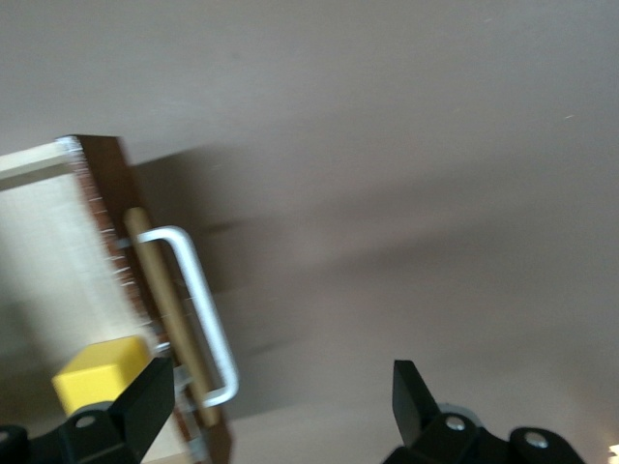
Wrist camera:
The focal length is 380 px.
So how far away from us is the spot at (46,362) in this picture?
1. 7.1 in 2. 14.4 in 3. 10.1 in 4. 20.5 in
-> 2.
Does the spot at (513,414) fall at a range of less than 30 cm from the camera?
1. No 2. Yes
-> 1.
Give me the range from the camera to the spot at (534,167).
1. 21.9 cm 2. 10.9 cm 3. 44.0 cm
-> 3.
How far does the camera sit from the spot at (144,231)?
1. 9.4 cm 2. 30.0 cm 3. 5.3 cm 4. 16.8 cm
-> 2.
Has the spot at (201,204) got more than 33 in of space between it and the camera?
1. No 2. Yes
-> 1.
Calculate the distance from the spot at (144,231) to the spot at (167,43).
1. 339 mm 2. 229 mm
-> 2.
